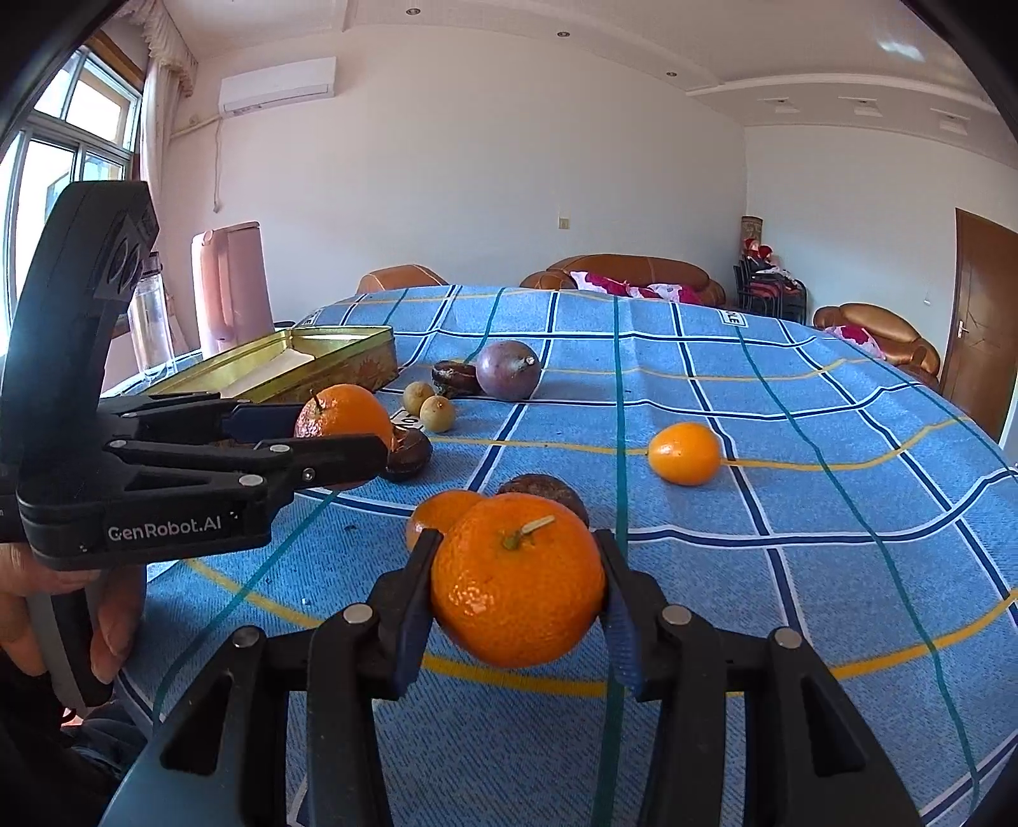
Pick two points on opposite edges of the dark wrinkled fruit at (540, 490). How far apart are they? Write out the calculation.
Real span: about 3.5 cm
Endpoints: (510, 479), (585, 507)
Span in pixels = sqrt((585 - 510)^2 + (507 - 479)^2) = 80 px
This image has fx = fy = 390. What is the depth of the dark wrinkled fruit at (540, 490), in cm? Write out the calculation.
Distance from the camera = focal length * real span / span in pixels = 390 * 3.5 / 80 = 17.1 cm
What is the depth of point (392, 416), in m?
0.297
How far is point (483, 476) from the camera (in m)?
0.218
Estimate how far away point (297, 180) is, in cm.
180.3
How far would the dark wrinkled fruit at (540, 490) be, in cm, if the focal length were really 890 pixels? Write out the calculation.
Distance from the camera = focal length * real span / span in pixels = 890 * 3.5 / 80 = 38.9 cm
